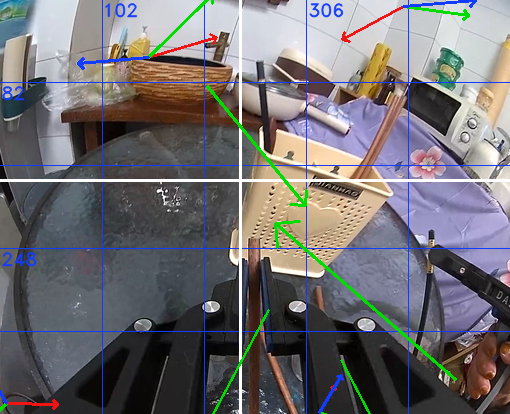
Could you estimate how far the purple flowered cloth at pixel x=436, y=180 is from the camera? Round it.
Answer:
~62 centimeters.
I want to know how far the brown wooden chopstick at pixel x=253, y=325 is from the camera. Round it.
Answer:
~11 centimeters.
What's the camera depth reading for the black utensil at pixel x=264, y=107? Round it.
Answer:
~19 centimeters.
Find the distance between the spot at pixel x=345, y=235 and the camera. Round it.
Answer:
~23 centimeters.
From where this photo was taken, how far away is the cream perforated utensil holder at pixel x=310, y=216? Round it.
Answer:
~21 centimeters.
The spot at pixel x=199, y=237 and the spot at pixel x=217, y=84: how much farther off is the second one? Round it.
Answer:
~36 centimeters.
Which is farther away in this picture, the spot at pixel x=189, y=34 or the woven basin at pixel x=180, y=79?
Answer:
The spot at pixel x=189, y=34.
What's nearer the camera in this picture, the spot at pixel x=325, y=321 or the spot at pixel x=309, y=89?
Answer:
The spot at pixel x=325, y=321.
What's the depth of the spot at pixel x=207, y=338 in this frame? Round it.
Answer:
~7 centimeters.
